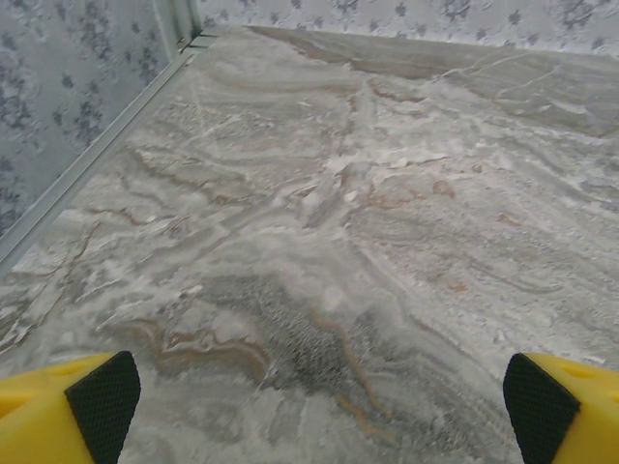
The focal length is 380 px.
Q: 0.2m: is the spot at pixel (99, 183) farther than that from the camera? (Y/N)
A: Y
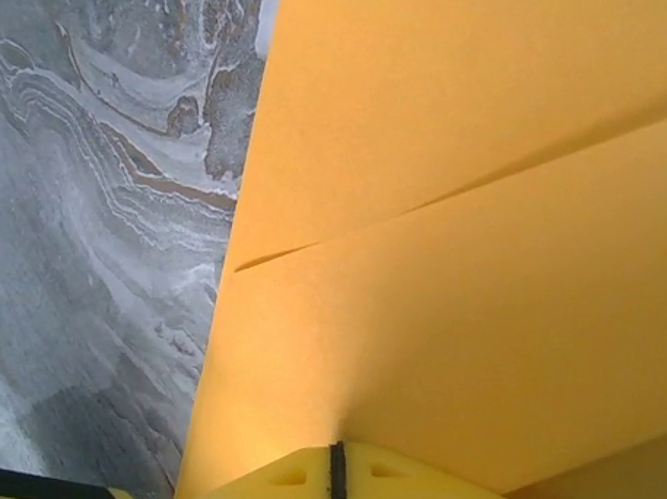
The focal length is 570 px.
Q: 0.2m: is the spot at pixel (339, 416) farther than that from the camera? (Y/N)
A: N
